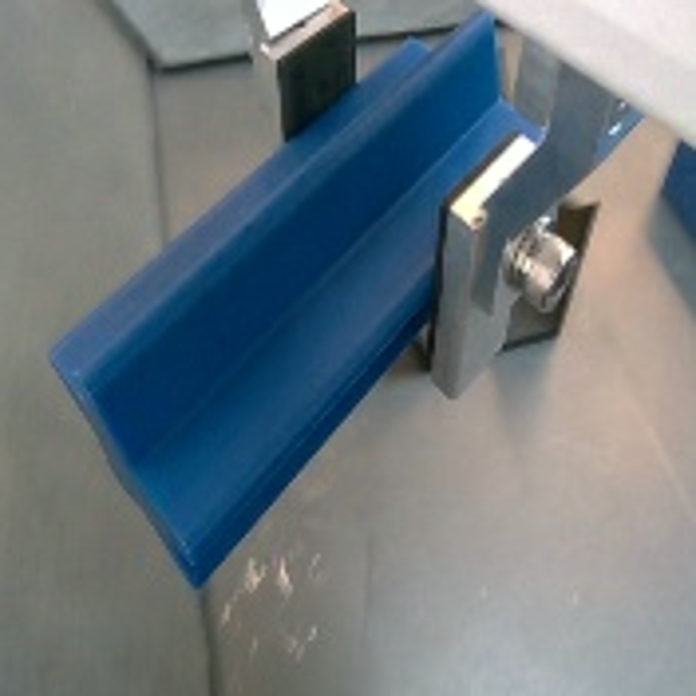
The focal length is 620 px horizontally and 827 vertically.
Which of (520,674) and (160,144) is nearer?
(520,674)

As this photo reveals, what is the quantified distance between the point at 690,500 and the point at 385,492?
15.9 centimetres

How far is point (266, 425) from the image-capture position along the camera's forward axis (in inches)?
4.29

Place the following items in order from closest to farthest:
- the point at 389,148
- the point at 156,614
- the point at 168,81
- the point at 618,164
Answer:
the point at 389,148 → the point at 156,614 → the point at 618,164 → the point at 168,81

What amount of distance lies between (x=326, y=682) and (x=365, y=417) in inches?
4.41

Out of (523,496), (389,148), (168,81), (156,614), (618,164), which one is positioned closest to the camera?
(389,148)

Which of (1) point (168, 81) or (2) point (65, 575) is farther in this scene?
(1) point (168, 81)

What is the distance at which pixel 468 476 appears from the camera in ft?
1.055

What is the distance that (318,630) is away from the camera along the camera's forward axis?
27.8 centimetres

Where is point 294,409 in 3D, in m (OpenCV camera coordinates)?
(-0.009, 0.008, 0.110)

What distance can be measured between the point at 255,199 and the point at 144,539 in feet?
0.611

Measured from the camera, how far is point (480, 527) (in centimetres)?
30.6

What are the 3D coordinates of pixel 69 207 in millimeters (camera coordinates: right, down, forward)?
(-154, -58, 345)

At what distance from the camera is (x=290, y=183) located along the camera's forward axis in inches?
4.77

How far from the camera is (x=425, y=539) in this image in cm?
30.2

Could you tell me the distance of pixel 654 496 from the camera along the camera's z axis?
1.035ft

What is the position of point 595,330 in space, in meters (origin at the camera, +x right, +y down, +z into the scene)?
(0.151, -0.008, 0.375)

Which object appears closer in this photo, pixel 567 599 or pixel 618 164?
pixel 567 599

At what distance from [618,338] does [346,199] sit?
0.973ft

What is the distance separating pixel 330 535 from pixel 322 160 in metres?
0.204

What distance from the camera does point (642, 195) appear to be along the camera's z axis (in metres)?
0.441

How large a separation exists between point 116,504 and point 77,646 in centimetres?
5.5

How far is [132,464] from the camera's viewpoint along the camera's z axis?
0.106m
